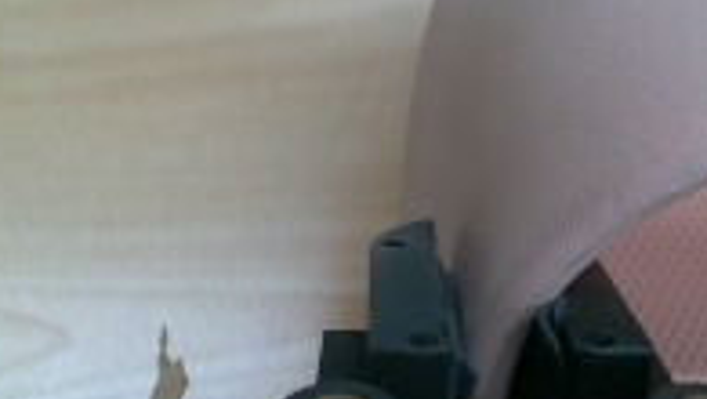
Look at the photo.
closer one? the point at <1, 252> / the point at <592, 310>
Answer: point at <592, 310>
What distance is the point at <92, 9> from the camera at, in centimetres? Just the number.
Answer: 20.1
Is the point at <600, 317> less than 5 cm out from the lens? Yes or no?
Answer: No.
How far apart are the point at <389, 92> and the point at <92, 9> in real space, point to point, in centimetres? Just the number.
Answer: 7.6
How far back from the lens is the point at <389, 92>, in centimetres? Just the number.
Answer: 20.6
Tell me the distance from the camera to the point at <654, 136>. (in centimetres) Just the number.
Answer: 7.5
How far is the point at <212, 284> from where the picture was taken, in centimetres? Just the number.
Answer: 17.8
